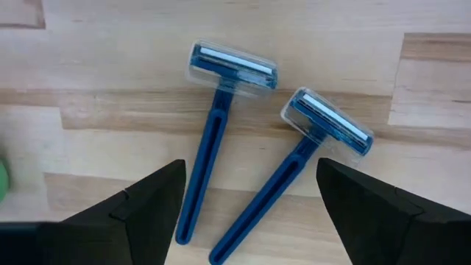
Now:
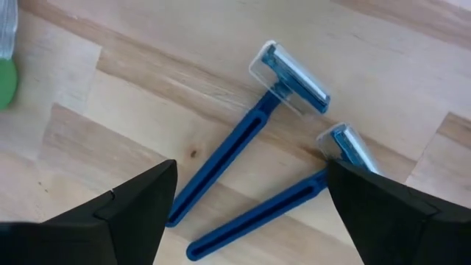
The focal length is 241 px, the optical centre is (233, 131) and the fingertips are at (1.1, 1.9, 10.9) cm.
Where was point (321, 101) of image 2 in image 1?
[269, 77]
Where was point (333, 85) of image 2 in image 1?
[274, 54]
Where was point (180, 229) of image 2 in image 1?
[196, 240]
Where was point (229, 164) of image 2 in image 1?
[212, 168]
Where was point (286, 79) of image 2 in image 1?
[226, 73]
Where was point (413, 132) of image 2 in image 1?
[375, 69]
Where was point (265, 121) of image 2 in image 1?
[226, 117]
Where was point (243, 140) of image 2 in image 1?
[214, 142]
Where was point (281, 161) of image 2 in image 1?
[259, 146]
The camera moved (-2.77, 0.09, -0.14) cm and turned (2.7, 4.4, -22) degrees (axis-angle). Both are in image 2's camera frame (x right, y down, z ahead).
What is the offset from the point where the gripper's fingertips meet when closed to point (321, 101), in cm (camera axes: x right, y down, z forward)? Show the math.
Same point in image 1: (269, 77)
Lens distortion: small
Corrected for the turn = (269, 77) rotated by (-2.7, -4.4, 22) degrees = (266, 103)
Shift in x = 266 - 321 = -55 px
Pixels from centre = 266 - 233 = 33 px
Depth = (focal length * move right - pixels from centre * move ahead) / shift = (241 * (-2.77) - 33 * (-0.14)) / (-55) = (-667.57 - (-4.62)) / (-55) = -662.95 / (-55) = 12.1 cm
Right of the camera = (x - centre x) * depth / focal length = (321 - 233) * 12.1 / 241 = 4.4 cm
Down from the camera = (y - centre y) * depth / focal length = (101 - 131) * 12.1 / 241 = -1.5 cm
From the fingertips = (right, down, depth) - fingertips = (4.4, -1.5, 12.1) - (1.1, 1.9, 10.9) = (3.3, -3.4, 1.2) cm
Between the fingers? no
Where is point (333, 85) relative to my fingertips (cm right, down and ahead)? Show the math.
Same point in image 1: (274, 54)
Lens distortion: small
Corrected for the turn = (274, 54) rotated by (-2.7, -4.4, 22) degrees = (278, 84)
Shift in x = 278 - 333 = -55 px
Pixels from centre = 278 - 233 = 45 px
Depth = (focal length * move right - pixels from centre * move ahead) / shift = (241 * (-2.77) - 45 * (-0.14)) / (-55) = (-667.57 - (-6.3)) / (-55) = -661.27 / (-55) = 12.0 cm
Right of the camera = (x - centre x) * depth / focal length = (333 - 233) * 12.0 / 241 = 5.0 cm
Down from the camera = (y - centre y) * depth / focal length = (85 - 131) * 12.0 / 241 = -2.3 cm
From the fingertips = (right, down, depth) - fingertips = (5.0, -2.3, 12.0) - (1.1, 1.9, 10.9) = (3.9, -4.2, 1.1) cm
Between the fingers? no
